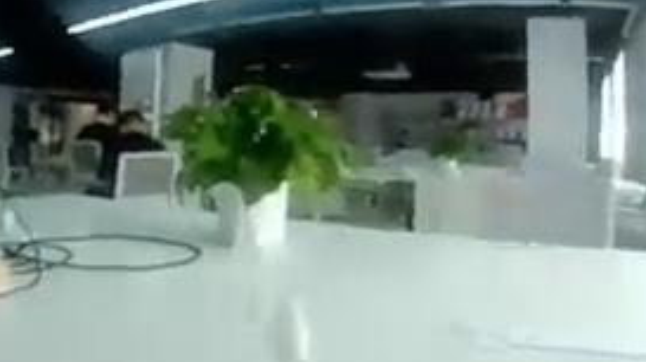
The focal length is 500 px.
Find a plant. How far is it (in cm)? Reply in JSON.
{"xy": [252, 140], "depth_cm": 87.9}
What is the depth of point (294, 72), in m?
5.038
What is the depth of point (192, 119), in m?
0.894
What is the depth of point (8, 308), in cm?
51.9
